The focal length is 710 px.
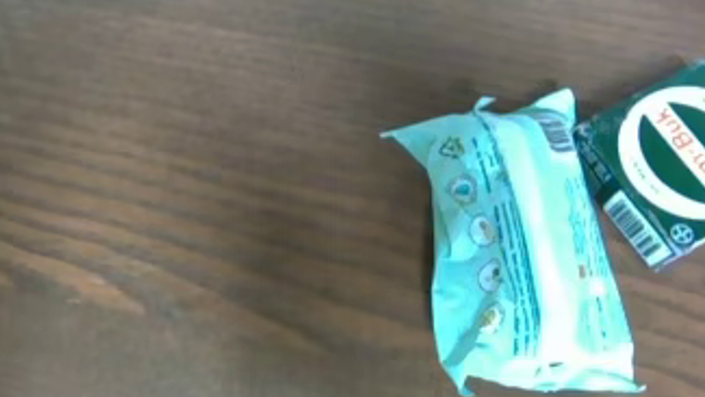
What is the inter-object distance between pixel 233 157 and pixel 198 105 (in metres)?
0.031

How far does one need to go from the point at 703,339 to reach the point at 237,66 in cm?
22.7

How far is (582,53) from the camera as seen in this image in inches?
13.63

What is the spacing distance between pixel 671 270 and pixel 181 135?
21.4 cm

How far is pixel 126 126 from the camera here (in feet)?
1.040

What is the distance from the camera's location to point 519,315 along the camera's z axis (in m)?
0.261

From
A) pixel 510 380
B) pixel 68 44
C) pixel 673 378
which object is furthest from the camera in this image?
pixel 68 44

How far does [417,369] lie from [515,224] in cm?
6.8

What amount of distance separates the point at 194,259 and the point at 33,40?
140mm

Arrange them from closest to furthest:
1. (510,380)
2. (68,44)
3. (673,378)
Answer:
(510,380), (673,378), (68,44)

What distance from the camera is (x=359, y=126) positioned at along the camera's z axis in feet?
1.066

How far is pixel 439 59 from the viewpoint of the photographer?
1.117 ft

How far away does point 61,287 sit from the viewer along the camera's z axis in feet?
0.939

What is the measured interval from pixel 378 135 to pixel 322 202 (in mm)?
41

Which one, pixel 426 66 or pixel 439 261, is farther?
pixel 426 66

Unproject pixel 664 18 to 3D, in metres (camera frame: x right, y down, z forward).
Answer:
(0.138, -0.080, 0.356)

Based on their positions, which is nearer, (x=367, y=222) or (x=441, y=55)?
(x=367, y=222)

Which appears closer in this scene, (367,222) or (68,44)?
(367,222)

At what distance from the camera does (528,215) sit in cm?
27.4

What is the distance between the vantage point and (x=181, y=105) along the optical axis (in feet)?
1.060

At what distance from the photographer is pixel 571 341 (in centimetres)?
26.2

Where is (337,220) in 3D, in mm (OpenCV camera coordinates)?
(-8, 10, 308)

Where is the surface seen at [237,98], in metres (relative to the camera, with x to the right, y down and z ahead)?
(-0.054, -0.046, 0.326)
